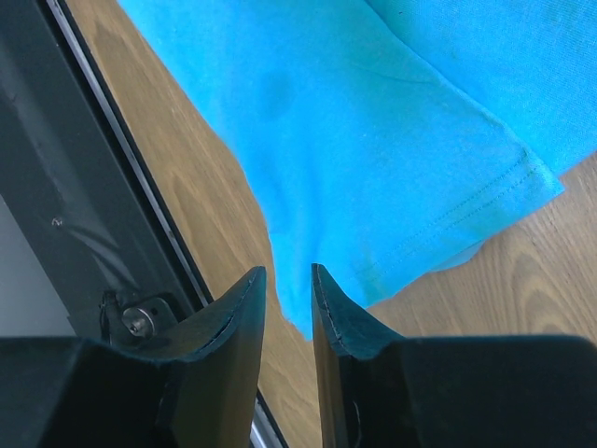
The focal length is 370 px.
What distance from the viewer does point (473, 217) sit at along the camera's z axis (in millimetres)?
174

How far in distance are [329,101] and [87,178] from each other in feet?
0.63

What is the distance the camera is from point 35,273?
1.027 ft

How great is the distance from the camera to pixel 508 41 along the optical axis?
162mm

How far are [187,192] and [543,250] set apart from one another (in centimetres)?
20.8

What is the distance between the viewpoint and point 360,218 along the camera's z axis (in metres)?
0.20

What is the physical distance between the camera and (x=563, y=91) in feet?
0.53

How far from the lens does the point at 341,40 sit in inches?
6.93

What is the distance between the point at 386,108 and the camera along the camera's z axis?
0.585 feet

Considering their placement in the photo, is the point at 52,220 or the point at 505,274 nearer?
the point at 505,274

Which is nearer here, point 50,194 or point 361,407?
point 361,407

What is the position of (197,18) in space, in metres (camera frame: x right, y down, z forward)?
(-0.058, -0.116, 0.204)

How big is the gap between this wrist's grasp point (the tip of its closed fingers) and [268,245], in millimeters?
87

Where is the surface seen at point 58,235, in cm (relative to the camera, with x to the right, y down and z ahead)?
(-19.2, 0.7, 29.0)

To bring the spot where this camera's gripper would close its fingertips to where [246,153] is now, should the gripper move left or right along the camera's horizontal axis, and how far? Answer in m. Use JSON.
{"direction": "left", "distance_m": 0.025}

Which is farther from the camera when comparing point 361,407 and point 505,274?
point 505,274

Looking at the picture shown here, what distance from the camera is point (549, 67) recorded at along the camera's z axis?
0.16 m

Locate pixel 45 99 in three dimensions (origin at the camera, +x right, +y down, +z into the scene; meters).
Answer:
(-0.182, -0.091, 0.260)

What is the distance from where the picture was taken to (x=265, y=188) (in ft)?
0.69

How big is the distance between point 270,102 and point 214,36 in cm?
5.0

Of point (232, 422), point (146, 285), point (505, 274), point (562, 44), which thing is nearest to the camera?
point (232, 422)

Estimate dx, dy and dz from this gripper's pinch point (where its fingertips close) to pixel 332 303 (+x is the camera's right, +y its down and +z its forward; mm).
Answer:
(14, 2, -48)

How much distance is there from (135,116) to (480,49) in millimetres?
205

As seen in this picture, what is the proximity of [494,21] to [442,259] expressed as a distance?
11.1 cm

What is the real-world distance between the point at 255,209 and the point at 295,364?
11.0cm

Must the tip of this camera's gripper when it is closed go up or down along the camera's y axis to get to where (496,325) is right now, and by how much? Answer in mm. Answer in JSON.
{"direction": "down", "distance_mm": 35}

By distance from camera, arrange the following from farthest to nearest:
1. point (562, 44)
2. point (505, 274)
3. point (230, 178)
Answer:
point (230, 178) > point (505, 274) > point (562, 44)
